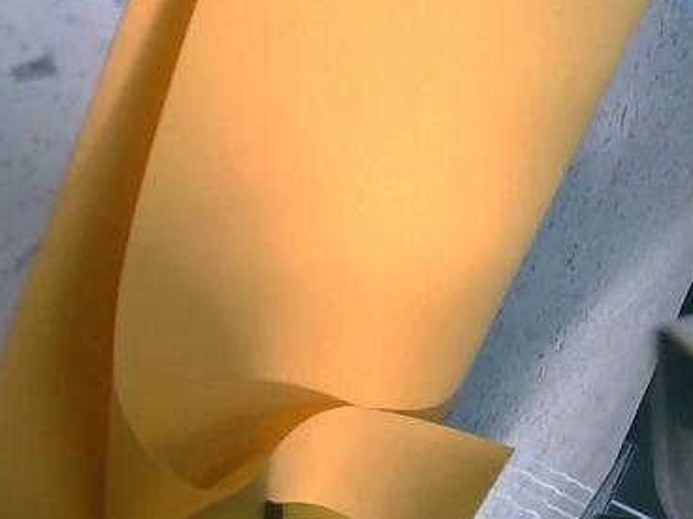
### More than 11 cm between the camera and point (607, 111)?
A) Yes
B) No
A) Yes

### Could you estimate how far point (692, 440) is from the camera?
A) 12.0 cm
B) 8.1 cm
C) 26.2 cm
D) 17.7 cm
A) 12.0 cm

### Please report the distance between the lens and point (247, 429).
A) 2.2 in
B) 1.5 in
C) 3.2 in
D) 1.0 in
C) 3.2 in

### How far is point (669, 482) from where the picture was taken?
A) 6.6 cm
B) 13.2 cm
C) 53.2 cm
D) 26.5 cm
B) 13.2 cm

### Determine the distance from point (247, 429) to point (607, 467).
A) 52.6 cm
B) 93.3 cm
A) 52.6 cm

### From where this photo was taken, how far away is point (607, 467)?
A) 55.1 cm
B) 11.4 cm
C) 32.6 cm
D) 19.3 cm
A) 55.1 cm

